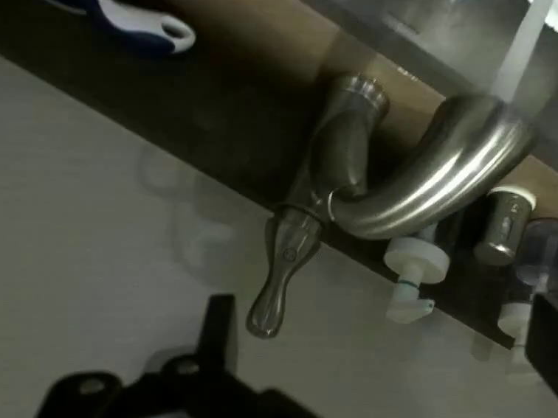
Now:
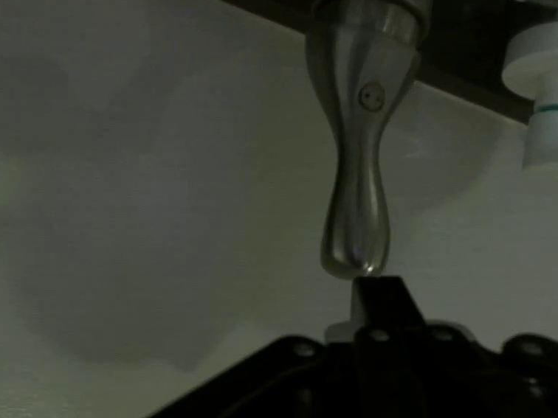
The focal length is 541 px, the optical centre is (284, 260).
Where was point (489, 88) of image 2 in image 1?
[386, 267]
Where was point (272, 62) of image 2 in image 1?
[258, 229]
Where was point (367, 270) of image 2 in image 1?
[267, 335]
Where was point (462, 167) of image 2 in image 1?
[369, 313]
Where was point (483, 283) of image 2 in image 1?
[375, 394]
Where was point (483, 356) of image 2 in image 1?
on the gripper
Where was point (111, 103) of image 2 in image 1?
[161, 234]
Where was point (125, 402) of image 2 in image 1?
hidden
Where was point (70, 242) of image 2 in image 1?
[116, 307]
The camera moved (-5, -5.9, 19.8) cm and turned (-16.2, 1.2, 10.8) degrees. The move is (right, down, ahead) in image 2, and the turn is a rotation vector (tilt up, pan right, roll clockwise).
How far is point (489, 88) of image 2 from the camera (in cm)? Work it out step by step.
In image 1: (386, 267)
Lens distortion: small
Corrected for the turn = (386, 267) rotated by (16.2, -1.2, -10.8) degrees = (363, 92)
Shift in x = 363 - 489 = -126 px
Pixels from centre = 363 - 284 = 79 px
Depth = (focal length * move right - pixels from centre * move ahead) / shift = (541 * (-5) - 79 * 19.8) / (-126) = (-2705 - 1564.2) / (-126) = -4269.2 / (-126) = 33.9 cm
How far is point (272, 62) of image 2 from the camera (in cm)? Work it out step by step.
In image 1: (258, 229)
Lens distortion: small
Corrected for the turn = (258, 229) rotated by (16.2, -1.2, -10.8) degrees = (224, 76)
Shift in x = 224 - 272 = -48 px
Pixels from centre = 224 - 284 = -60 px
Depth = (focal length * move right - pixels from centre * move ahead) / shift = (541 * (-5) - (-60) * 19.8) / (-48) = (-2705 - (-1188)) / (-48) = -1517 / (-48) = 31.6 cm
